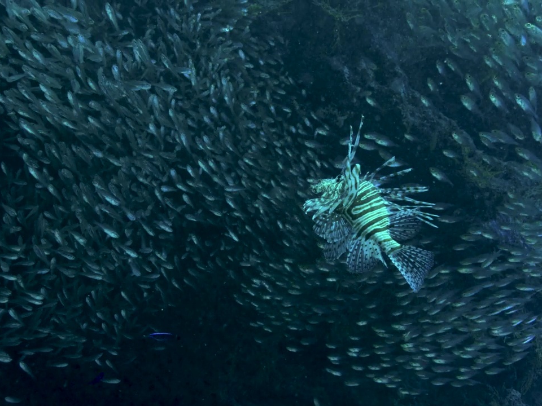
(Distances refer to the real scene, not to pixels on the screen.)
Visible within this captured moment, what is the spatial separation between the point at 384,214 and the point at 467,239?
3.25 meters

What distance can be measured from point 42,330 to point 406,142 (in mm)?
5967

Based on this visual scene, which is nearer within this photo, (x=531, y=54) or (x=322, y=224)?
(x=322, y=224)

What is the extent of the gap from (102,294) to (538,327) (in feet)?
23.2

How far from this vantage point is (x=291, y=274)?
19.0 feet

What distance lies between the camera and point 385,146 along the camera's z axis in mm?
6311

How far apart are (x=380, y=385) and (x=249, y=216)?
11.9ft

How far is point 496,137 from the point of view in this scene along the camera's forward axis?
228 inches

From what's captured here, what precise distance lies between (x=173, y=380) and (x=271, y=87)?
16.1 ft

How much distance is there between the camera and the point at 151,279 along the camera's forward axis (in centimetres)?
575

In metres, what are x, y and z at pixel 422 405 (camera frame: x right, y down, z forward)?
(2.54, 3.40, 6.44)

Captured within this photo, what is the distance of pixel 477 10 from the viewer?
20.3ft

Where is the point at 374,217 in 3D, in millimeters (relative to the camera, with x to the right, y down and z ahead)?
(930, 129, 3460)

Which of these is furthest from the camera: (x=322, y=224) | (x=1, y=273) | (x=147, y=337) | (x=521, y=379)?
(x=521, y=379)

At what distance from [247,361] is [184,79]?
460 centimetres

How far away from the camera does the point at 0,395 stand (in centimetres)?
551

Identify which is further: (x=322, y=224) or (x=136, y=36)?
(x=136, y=36)

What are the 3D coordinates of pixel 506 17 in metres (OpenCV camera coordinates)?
(3.86, -3.05, 6.28)

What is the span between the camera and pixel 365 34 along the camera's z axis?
6.79 metres

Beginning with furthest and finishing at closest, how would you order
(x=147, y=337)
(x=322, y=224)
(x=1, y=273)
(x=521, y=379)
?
(x=521, y=379) > (x=147, y=337) > (x=1, y=273) > (x=322, y=224)

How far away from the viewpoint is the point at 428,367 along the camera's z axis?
20.3 ft

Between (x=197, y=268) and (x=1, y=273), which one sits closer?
(x=1, y=273)

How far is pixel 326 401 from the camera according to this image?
6.29 meters
